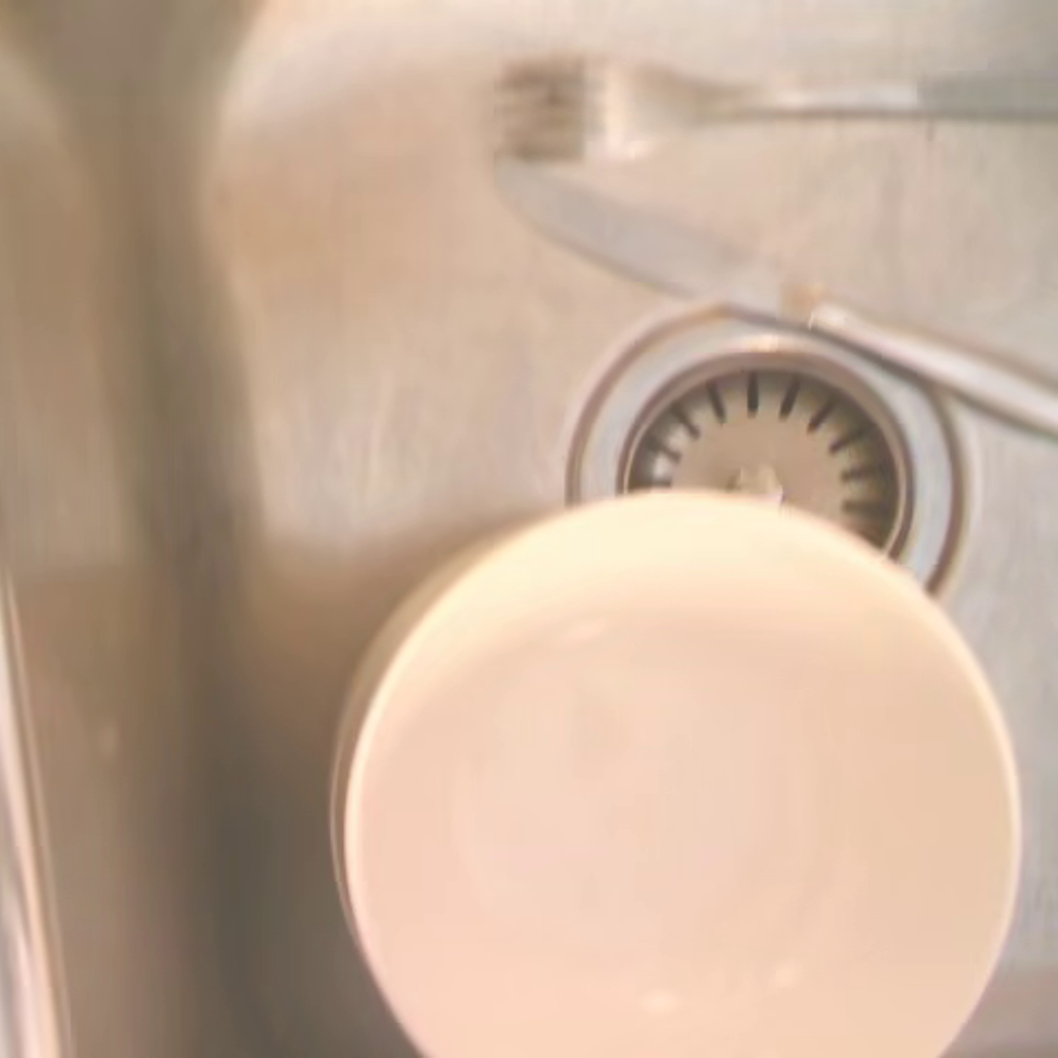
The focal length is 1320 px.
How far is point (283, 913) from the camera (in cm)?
38.8
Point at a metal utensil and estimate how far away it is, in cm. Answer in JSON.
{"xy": [640, 243], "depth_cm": 38.5}
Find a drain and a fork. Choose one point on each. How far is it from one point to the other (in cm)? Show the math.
Drain: at (781, 435), depth ≈ 39.1 cm
Fork: at (609, 109), depth ≈ 38.3 cm
Offset in the image plane ≈ 10.7 cm
Depth offset = 39.1 - 38.3 = 0.8 cm
Total distance = √(offset in the image plane² + depth offset²) = √(10.7² + 0.8²) = 10.7 cm
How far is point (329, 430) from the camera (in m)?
0.38
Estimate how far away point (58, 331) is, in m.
0.38
